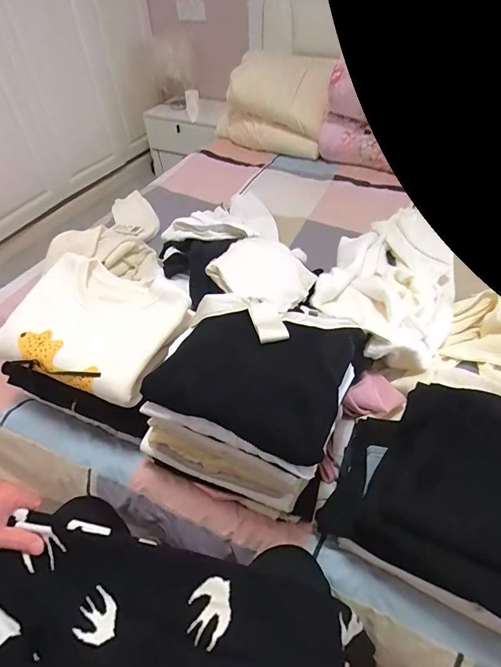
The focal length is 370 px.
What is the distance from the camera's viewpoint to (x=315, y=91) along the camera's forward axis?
1.41 m

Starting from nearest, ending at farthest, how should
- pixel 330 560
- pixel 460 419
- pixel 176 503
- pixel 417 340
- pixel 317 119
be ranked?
pixel 460 419, pixel 330 560, pixel 176 503, pixel 417 340, pixel 317 119

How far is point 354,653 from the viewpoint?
42.7 centimetres

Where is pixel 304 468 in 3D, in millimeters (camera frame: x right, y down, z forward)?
(65, 163, 441)

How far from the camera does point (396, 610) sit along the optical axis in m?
0.51

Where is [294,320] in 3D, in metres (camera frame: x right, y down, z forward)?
(0.068, -0.020, 0.573)

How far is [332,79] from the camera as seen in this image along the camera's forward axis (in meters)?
1.32

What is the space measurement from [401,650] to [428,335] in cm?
56.4

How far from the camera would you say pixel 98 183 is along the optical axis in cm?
200.8

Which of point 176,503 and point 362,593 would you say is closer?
point 362,593

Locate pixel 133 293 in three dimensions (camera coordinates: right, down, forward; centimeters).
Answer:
(-21.1, -7.2, 66.0)

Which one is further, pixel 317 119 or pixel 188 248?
pixel 317 119

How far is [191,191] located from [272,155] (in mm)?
409

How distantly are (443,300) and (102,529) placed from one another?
2.869ft

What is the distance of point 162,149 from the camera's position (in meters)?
2.08

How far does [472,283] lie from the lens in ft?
3.30

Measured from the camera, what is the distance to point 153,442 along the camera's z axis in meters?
0.58

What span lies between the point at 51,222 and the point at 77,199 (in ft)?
0.67

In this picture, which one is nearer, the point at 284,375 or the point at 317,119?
the point at 284,375

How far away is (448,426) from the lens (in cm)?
48.4

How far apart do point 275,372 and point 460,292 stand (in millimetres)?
751

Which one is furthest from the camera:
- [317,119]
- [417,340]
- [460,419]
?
[317,119]

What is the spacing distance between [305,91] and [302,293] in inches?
40.97
